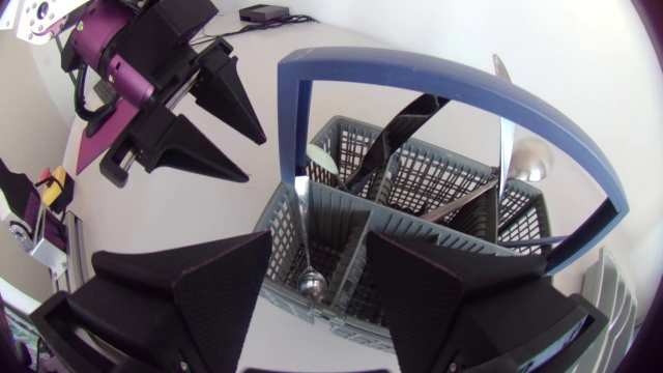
Compare the depth of pixel (248,208) and pixel (414,142); which is closer to the camera?
pixel (414,142)

Report the depth value at pixel (292,141).
about 0.124 m

What's the depth to pixel (298,44)?
about 0.609 m

quick check: pixel (268,88) or pixel (470,162) closer to cam?
pixel (470,162)

Pixel (268,88) from pixel (298,44), distance?
about 0.261 m

What distance is there between pixel (248,208) and pixel (470,162)?
about 0.252 m

